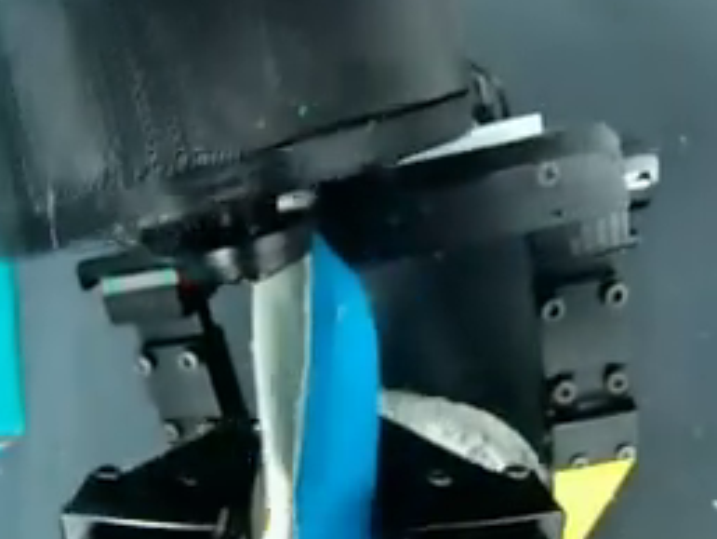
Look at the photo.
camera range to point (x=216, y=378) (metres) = 0.149
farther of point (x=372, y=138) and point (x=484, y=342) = point (x=484, y=342)
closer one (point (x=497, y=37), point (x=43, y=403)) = point (x=497, y=37)
